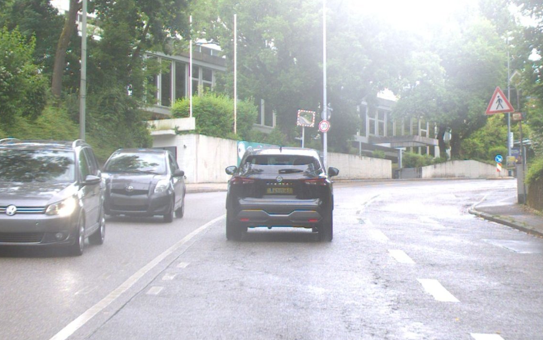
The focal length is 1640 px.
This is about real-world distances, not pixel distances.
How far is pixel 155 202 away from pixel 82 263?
13459 mm

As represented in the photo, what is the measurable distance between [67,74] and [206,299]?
39070 mm

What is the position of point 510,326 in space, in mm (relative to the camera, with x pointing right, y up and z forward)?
(2074, -1351, 14247)

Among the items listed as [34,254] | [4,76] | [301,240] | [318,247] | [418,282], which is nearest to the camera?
[418,282]

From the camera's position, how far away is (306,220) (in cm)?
2712

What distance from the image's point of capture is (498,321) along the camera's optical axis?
14.7 metres

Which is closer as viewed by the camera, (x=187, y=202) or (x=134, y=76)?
(x=187, y=202)

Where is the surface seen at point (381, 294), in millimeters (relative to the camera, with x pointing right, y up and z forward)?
(1163, -1304, 17409)

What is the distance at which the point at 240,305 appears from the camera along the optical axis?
15777 mm

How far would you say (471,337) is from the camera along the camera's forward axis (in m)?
13.3

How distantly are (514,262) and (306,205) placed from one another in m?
5.23

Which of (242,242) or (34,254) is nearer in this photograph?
(34,254)

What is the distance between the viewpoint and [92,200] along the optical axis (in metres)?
23.6

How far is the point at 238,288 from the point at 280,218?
31.4ft

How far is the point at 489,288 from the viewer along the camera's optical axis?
18186mm

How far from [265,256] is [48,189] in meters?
3.35

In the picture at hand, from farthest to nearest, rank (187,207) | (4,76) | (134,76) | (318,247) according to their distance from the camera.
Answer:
(134,76) > (4,76) > (187,207) > (318,247)

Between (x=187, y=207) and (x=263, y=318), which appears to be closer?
(x=263, y=318)

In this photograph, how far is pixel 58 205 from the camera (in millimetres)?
23344

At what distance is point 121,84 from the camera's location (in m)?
60.4

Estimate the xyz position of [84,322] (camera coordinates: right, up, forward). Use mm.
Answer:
(-1577, -1278, 13885)

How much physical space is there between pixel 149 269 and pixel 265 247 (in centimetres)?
507

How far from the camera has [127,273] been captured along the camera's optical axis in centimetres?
1910
